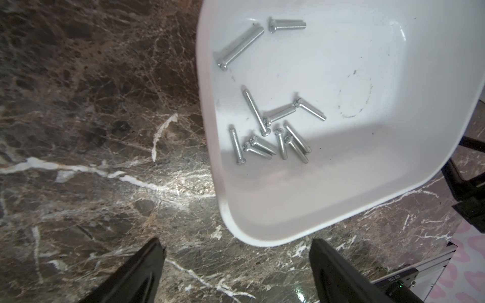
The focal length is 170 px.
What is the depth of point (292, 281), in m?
0.26
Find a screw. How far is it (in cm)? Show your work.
Position in the image: (265, 130)
Edges: (245, 89), (267, 135)
Span in the image = √((267 - 245)² + (135 - 89)²) = 51 px
True span ≈ 4.3 cm
Depth = focal length × true span / span in the image = 170 × 4.3 / 51 = 14.3 cm
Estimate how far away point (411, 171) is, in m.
0.17
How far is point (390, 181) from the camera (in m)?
0.16
